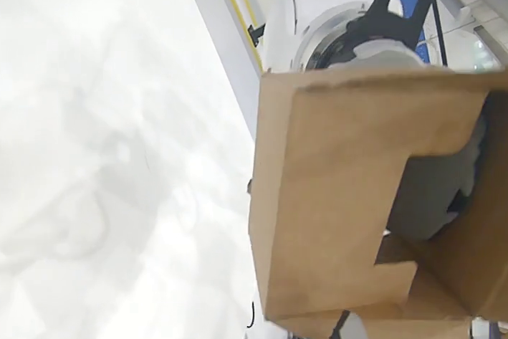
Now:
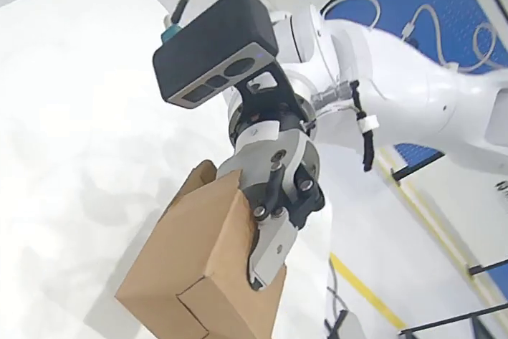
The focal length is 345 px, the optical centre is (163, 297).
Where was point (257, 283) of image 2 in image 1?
moved
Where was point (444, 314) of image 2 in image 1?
hidden
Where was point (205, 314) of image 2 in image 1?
moved
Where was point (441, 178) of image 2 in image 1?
hidden
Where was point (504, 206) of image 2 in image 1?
hidden
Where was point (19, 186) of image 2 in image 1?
out of view
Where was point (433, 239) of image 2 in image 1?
hidden
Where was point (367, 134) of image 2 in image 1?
moved
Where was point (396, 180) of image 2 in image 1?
hidden
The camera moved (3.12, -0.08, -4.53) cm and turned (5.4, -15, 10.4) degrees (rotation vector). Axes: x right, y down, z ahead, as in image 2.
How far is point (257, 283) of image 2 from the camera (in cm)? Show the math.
Same point in image 1: it moved, so can't triangulate
Estimated depth: about 21.6 cm
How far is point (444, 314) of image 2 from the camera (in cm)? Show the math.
Same point in image 1: hidden, so can't triangulate
Estimated depth: about 250.7 cm
